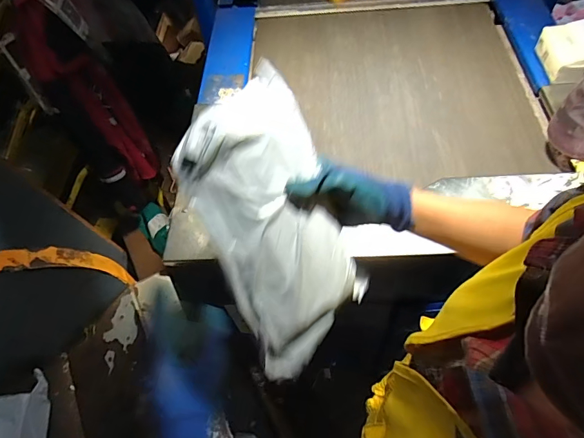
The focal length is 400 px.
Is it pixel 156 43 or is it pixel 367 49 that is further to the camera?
pixel 156 43

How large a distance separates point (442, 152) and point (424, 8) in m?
0.55

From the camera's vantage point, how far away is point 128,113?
53.46 inches

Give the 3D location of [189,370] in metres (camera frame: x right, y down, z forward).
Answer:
(-0.099, 0.146, 0.389)

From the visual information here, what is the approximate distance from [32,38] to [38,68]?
76 millimetres

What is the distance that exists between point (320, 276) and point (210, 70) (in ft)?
2.11

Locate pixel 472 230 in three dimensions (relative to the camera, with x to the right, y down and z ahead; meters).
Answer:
(0.218, 0.014, 0.489)

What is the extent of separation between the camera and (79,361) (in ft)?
2.31

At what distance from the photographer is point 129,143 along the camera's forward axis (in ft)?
4.49

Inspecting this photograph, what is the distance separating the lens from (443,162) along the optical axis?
82.7cm

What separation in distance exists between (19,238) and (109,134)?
0.47 meters

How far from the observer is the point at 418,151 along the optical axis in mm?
826

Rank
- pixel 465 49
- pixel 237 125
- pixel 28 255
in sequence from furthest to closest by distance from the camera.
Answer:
pixel 465 49 → pixel 28 255 → pixel 237 125

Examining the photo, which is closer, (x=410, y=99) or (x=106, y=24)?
(x=410, y=99)

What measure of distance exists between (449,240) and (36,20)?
1154 mm

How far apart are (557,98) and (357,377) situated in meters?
0.98

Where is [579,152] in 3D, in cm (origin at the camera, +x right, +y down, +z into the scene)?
(52.8, -12.3, 74.2)

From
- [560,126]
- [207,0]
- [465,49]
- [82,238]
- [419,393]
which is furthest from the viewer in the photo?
[82,238]

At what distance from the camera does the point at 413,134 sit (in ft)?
2.70

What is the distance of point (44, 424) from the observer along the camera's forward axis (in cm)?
64.6

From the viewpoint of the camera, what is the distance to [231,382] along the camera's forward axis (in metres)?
1.33

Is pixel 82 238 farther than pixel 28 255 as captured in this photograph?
Yes

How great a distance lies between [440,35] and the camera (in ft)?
3.42
